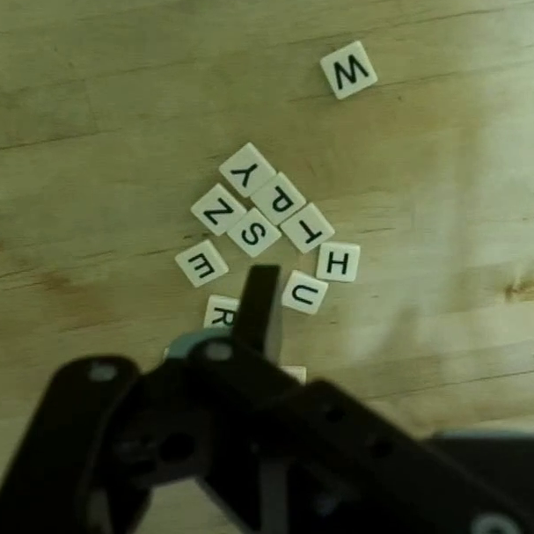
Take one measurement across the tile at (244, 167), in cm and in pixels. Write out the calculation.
True size: about 1.9 cm
Opposite edges: (233, 154), (261, 187)
Apparent size = sqrt((261 - 233)^2 + (187 - 154)^2) = 43 px
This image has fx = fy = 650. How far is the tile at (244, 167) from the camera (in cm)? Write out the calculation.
Depth = focal length * true size / apparent size = 650 * 1.9 / 43 = 28.7 cm
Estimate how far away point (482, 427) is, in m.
0.35
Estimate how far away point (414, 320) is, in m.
0.32
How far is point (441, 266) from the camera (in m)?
0.31
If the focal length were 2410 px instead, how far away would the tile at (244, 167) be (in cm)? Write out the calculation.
Depth = focal length * true size / apparent size = 2410 * 1.9 / 43 = 106.5 cm
